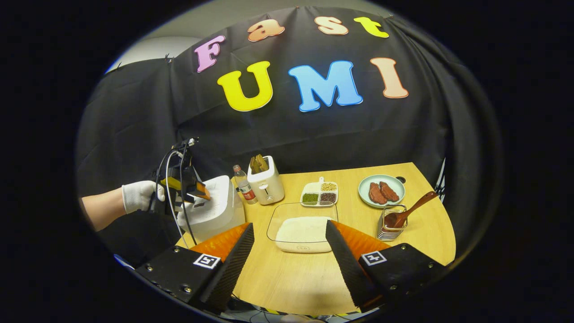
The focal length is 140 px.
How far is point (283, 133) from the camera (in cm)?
78.3
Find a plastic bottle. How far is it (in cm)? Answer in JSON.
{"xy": [244, 185], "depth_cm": 58.7}
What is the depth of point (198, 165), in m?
0.922
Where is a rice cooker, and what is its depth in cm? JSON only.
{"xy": [215, 208], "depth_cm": 41.3}
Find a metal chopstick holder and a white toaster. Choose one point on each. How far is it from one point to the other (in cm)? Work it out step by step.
Metal chopstick holder: pixel (388, 231), depth ≈ 27.3 cm
White toaster: pixel (265, 183), depth ≈ 54.4 cm
Difference in the image plane ≈ 37.2 cm
Depth difference = 54.4 - 27.3 = 27.1 cm
Distance = √(difference in the image plane² + depth difference²) = √(37.2² + 27.1²) = 46.0 cm
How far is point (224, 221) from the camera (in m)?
0.396
